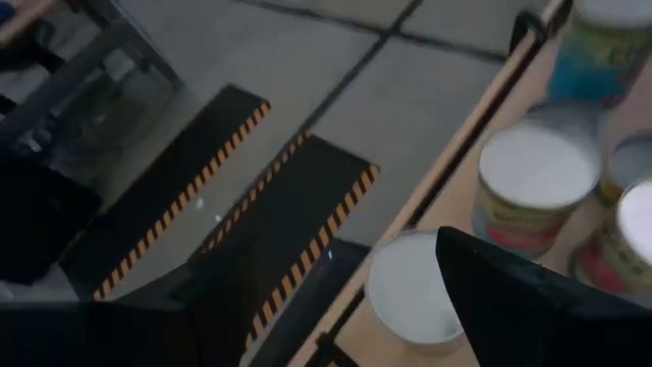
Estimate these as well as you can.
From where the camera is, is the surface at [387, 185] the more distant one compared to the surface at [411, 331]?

Yes.

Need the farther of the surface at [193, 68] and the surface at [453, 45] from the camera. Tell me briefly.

That would be the surface at [193, 68].

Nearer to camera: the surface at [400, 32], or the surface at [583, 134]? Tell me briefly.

The surface at [583, 134], by the look of it.

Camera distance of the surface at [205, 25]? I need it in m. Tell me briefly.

It's roughly 2.72 m from the lens.

